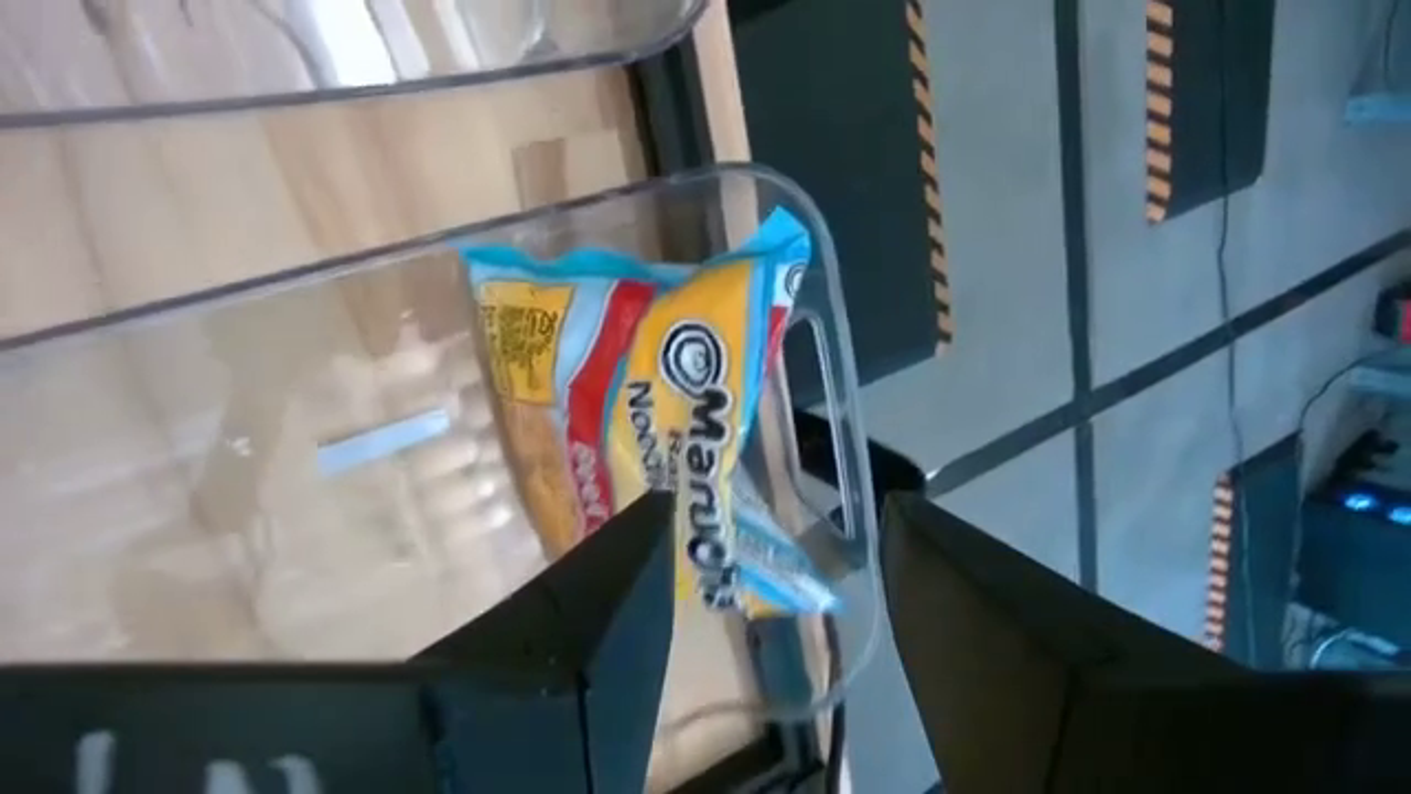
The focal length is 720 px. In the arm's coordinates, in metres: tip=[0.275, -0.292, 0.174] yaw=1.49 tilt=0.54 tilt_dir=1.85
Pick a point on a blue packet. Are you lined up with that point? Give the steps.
Blue packet: at (642, 420)
Spot straight below the gripper: (534, 393)
Offset right in the picture ≈ 0.021 m
Offset up in the picture ≈ -0.004 m
Picture right, in the arm's axes = (cos(yaw), sin(yaw)) = (cos(1.49), sin(1.49)) = (0.081, 0.997)
Picture up, in the arm's axes = (-sin(yaw), cos(yaw)) = (-0.997, 0.081)
Move = offset right × picture right + offset up × picture up = 0.021 × (0.081, 0.997) + (-0.004) × (-0.997, 0.081) = (0.006, 0.021) m
Target = tip + move = (0.275, -0.292) + (0.006, 0.021) = (0.281, -0.271) m
Distance to move = √(0.006² + 0.021²) = 0.022 m
Lined up (within 0.02 m)? 0.022 ≥ 0.02, so no
